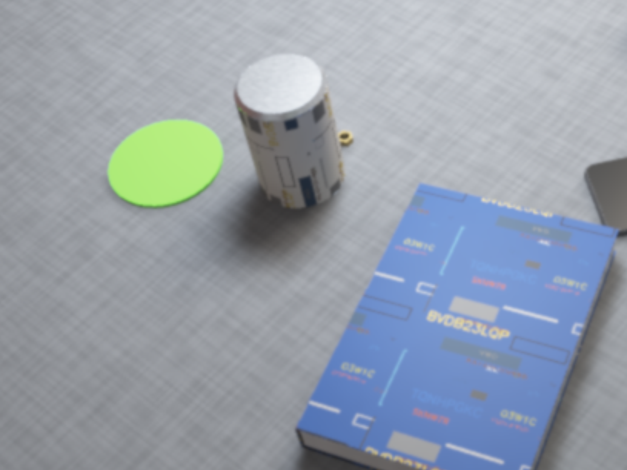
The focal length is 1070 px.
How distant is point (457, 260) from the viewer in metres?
0.812

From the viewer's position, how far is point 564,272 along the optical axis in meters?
0.789

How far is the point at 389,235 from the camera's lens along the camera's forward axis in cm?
87.4

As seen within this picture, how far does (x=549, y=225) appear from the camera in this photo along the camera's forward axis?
0.819m

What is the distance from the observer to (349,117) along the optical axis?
0.968 metres

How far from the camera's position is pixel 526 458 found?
27.46 inches

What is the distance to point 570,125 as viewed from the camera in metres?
0.920

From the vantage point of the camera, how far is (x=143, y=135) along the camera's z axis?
989mm
